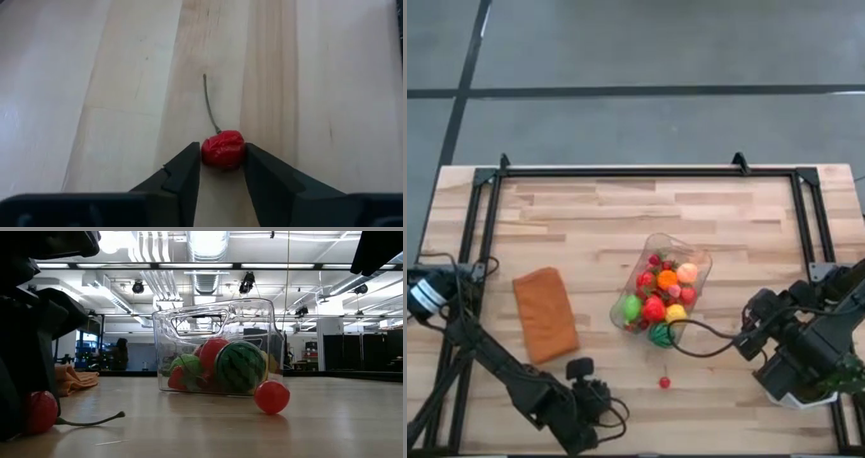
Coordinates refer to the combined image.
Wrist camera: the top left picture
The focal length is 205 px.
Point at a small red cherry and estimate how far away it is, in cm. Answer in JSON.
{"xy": [222, 150], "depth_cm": 10.1}
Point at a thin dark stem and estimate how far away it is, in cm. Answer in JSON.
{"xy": [209, 108], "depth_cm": 11.7}
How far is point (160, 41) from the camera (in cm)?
12.5
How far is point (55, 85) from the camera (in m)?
0.118
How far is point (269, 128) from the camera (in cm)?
11.5
